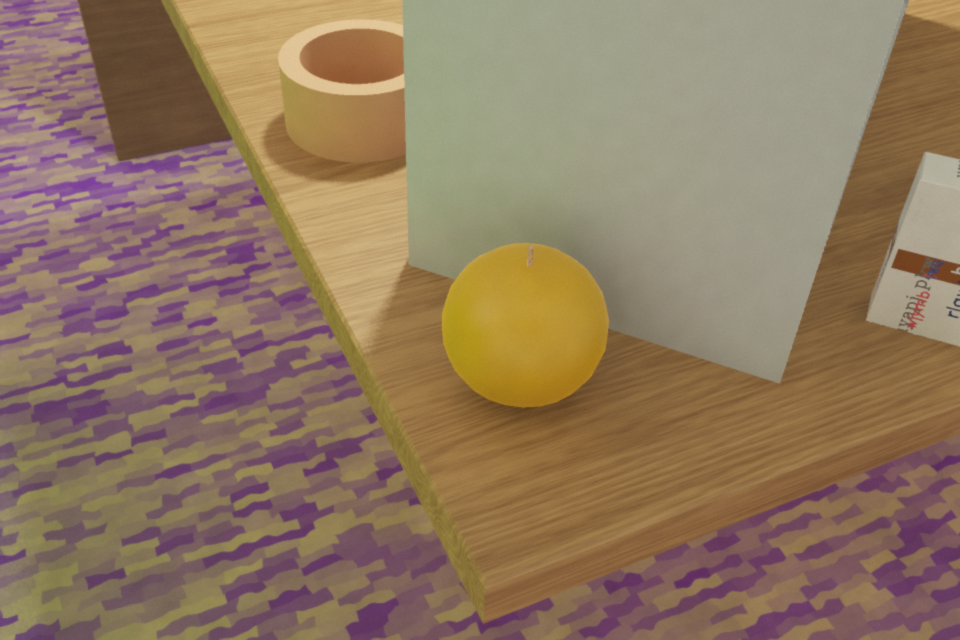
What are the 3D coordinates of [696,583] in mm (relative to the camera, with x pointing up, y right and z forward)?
(-328, 270, 1253)

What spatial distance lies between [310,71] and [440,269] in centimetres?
20.1

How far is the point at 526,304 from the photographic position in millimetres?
440

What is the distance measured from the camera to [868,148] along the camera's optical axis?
671 mm

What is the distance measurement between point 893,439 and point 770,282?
102 millimetres

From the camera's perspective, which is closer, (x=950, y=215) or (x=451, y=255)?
(x=950, y=215)

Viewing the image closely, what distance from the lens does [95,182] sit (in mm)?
1860

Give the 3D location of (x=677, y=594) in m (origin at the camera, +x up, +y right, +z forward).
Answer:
(-0.338, 0.243, 1.241)

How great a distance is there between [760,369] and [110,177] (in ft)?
5.338

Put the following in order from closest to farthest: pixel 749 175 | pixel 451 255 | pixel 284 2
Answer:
pixel 749 175 < pixel 451 255 < pixel 284 2

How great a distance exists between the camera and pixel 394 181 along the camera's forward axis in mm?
626

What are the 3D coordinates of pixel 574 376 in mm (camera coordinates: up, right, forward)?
(-25, 43, 453)

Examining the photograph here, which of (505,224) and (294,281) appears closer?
(505,224)

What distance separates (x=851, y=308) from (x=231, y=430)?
1.044 metres

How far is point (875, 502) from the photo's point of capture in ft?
4.448

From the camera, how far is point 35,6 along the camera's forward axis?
2392 mm

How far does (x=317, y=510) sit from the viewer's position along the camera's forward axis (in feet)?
4.331

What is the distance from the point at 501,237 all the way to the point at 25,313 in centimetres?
129.1

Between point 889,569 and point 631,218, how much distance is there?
98.3cm

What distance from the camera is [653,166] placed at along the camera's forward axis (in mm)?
458

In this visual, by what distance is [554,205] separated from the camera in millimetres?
496

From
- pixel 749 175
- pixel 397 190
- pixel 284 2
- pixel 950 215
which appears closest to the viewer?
pixel 749 175
